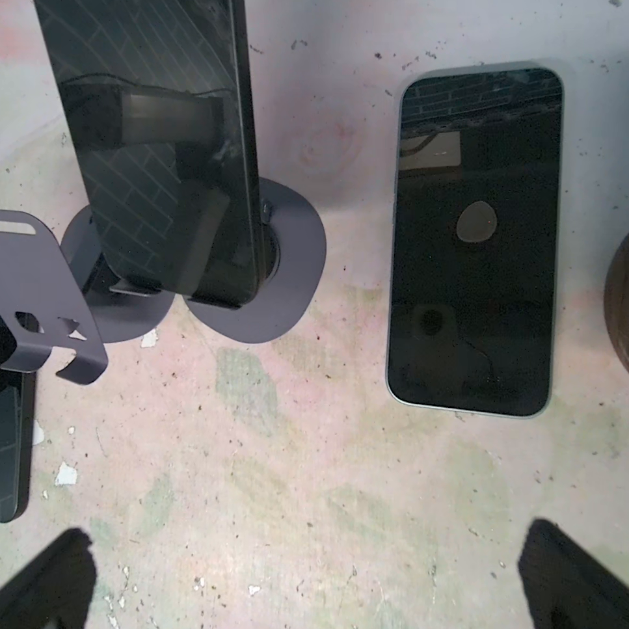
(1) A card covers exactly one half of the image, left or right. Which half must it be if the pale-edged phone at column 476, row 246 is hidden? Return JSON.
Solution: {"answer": "right"}
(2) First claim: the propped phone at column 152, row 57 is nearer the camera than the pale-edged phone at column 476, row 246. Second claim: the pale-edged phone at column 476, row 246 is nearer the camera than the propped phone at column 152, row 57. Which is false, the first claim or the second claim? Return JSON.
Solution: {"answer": "the second claim"}
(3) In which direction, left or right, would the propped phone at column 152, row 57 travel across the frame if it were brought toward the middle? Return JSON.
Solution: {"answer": "right"}
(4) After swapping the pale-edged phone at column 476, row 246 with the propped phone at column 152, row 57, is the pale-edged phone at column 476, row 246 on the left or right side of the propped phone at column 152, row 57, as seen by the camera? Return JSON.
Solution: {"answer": "left"}
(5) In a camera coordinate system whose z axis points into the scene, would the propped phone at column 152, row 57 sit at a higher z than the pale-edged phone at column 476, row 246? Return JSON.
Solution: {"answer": "no"}
